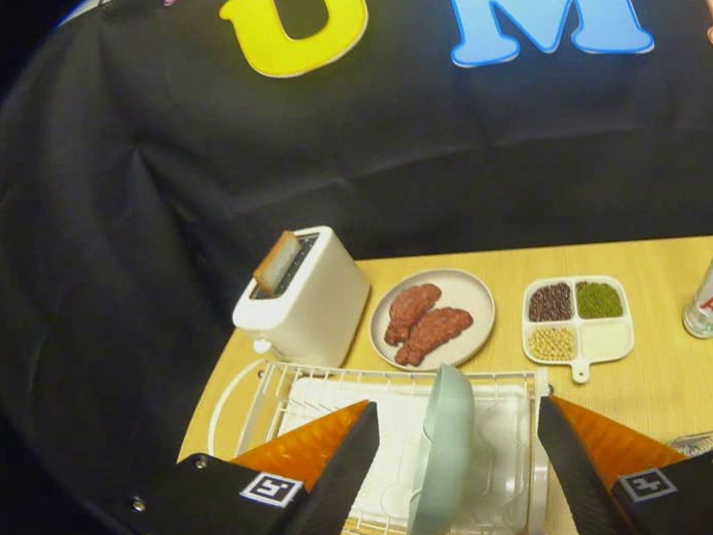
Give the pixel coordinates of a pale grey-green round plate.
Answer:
[443, 454]

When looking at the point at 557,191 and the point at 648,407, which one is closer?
the point at 648,407

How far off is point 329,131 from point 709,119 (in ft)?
2.40

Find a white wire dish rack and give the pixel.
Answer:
[288, 382]

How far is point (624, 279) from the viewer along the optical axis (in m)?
0.41

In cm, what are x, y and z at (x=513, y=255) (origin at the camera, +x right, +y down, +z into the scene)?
(28.3, -2.7, 56.7)

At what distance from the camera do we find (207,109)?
62.9 centimetres

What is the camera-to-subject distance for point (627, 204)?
0.49 meters

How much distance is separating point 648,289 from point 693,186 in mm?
307

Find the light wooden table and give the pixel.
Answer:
(681,382)

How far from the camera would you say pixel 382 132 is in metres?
0.59

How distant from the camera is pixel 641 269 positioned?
0.41 meters

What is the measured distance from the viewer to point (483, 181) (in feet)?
1.94

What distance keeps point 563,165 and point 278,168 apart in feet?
1.90

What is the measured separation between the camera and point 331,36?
47.1cm

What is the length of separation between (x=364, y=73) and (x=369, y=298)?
0.48 m

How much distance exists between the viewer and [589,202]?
53.1cm

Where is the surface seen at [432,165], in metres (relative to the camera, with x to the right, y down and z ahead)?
(0.134, -0.223, 0.605)

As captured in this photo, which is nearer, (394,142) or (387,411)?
(387,411)

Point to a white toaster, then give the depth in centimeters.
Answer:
(303, 299), 47.6 centimeters
